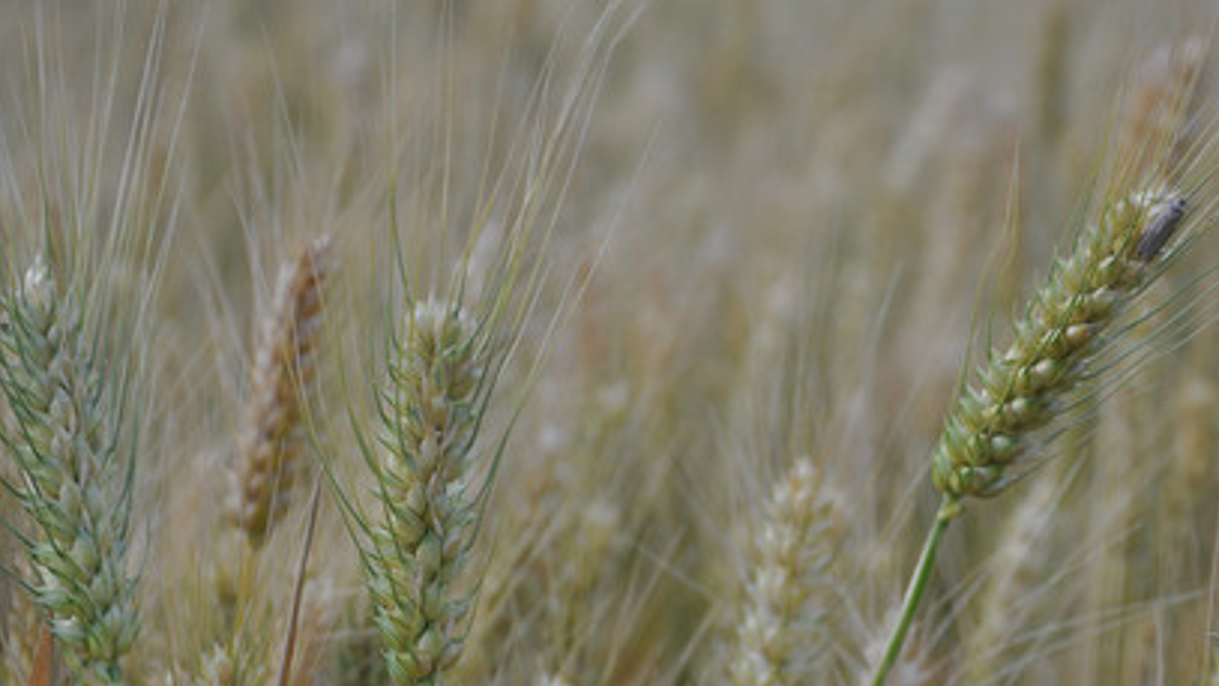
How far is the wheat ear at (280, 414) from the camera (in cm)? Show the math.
Edge pixels: (310, 242), (251, 549)
Actual size ≈ 6.8 cm
Size in pixels = √((310 − 251)² + (549 − 242)²) = 313 px
Focal length ≈ 4090 px
Depth = focal length × actual size ÷ size in pixels = 4090 × 6.8 ÷ 313 = 88.9 cm
